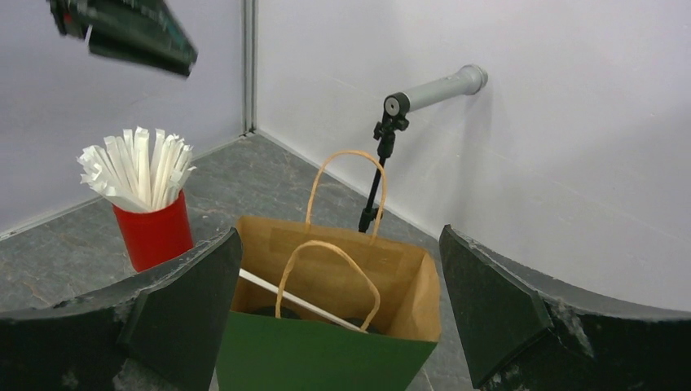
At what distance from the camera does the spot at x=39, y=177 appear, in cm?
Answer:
69.6 cm.
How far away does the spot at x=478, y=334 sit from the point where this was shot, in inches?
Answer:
4.3 in.
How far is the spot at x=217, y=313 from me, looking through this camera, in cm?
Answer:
12.1 cm.
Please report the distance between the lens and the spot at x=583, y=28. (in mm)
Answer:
519 mm.
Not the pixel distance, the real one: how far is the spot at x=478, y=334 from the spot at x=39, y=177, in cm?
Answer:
87.9 cm.
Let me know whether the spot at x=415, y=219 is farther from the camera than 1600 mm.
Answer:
No.
